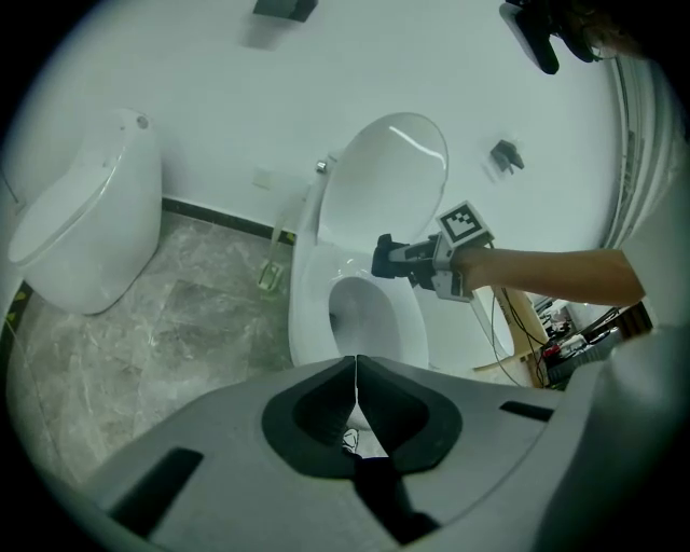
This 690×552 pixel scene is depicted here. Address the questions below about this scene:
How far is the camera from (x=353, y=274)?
461 mm

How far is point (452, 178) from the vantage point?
0.68 metres

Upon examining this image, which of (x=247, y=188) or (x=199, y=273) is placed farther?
(x=247, y=188)

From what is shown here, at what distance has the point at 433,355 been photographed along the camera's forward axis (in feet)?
2.89

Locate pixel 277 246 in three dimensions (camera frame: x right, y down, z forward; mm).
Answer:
(-428, -176, 892)

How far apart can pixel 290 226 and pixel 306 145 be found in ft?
1.40

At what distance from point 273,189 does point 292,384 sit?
83.4 centimetres

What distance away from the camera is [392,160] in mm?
366

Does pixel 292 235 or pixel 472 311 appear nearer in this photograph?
pixel 472 311

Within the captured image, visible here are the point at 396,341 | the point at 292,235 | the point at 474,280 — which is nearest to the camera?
the point at 474,280

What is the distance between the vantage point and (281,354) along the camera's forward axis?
58.3 centimetres

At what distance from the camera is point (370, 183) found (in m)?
0.40

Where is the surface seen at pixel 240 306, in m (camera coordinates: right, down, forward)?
(-0.467, 0.128, 0.609)

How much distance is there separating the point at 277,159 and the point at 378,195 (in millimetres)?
499

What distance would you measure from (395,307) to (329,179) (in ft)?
1.31

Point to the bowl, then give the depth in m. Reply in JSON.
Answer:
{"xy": [361, 313], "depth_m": 0.578}

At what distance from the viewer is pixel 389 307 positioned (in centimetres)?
48.8

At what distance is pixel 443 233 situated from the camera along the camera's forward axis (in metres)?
0.24
